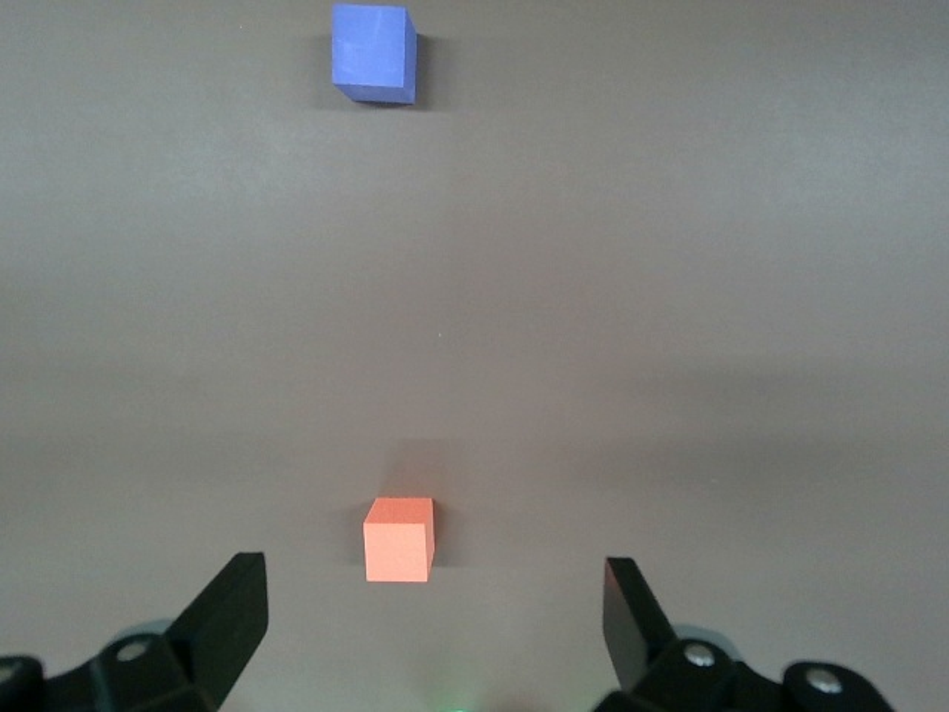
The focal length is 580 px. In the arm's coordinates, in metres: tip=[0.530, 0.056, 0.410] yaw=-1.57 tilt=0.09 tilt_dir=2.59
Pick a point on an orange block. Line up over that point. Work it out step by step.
Orange block: at (401, 522)
Spot straight below the gripper: (481, 340)
Error right in the image ≈ -0.079 m
Error up in the image ≈ -0.172 m
Image right, in the arm's axes = (cos(yaw), sin(yaw)) = (cos(-1.57), sin(-1.57)) = (0.001, -1.000)
Image up, in the arm's axes = (-sin(yaw), cos(yaw)) = (1.000, 0.001)
Move = error right * image right + error up * image up = -0.079 * (0.001, -1.000) + (-0.172) * (1.000, 0.001) = (-0.172, 0.079) m
Target = tip + move = (0.530, 0.056) + (-0.172, 0.079) = (0.358, 0.135) m
Distance to move = sqrt((-0.172)^2 + 0.079^2) = 0.189 m
Lined up before moving (within 0.02 m)? 0.189 >= 0.02, so no
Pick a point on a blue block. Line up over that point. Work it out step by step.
Blue block: at (374, 36)
Spot straight below the gripper: (481, 340)
Error right in the image ≈ -0.082 m
Error up in the image ≈ 0.259 m
Image right, in the arm's axes = (cos(yaw), sin(yaw)) = (cos(-1.57), sin(-1.57)) = (0.001, -1.000)
Image up, in the arm's axes = (-sin(yaw), cos(yaw)) = (1.000, 0.001)
Move = error right * image right + error up * image up = -0.082 * (0.001, -1.000) + 0.259 * (1.000, 0.001) = (0.259, 0.082) m
Target = tip + move = (0.530, 0.056) + (0.259, 0.082) = (0.789, 0.138) m
Distance to move = sqrt(0.259^2 + 0.082^2) = 0.272 m
Lined up before moving (within 0.02 m)? 0.272 >= 0.02, so no
